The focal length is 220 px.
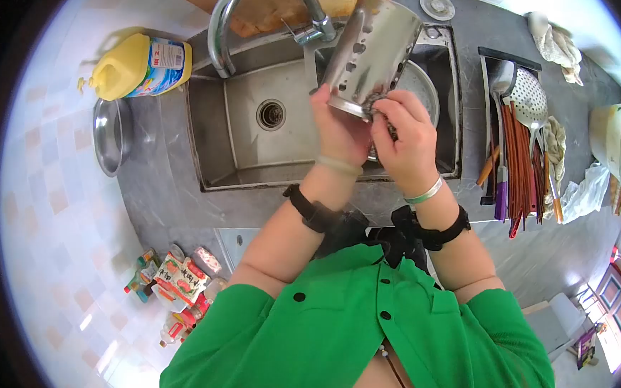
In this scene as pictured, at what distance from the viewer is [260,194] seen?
1.904 feet

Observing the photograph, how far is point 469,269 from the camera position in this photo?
242 mm

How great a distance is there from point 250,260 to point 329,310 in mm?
156

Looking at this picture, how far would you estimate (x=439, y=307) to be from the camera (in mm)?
177

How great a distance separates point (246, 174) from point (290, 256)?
1.868 ft

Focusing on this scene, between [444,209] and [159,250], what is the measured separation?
1.082 metres

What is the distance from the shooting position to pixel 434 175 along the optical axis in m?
0.230

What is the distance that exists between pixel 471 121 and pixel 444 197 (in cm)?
29.0

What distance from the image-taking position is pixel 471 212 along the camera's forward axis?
450mm

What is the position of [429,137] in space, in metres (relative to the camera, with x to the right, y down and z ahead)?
(0.122, -0.061, 0.199)

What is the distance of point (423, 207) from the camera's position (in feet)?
0.842

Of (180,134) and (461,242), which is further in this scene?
(180,134)

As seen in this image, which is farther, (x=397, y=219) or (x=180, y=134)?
(x=180, y=134)

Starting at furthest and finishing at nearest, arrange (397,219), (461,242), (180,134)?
1. (180,134)
2. (397,219)
3. (461,242)

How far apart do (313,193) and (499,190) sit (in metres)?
0.397

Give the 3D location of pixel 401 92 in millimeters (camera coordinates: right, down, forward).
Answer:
(98, -114, 208)

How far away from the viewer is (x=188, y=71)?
1.555ft

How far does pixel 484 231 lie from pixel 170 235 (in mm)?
1914

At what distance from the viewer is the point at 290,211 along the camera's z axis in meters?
0.294

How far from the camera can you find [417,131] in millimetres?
196

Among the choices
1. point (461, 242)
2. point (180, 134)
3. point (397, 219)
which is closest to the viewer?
point (461, 242)

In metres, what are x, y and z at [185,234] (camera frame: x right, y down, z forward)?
(-0.476, 0.145, 0.718)
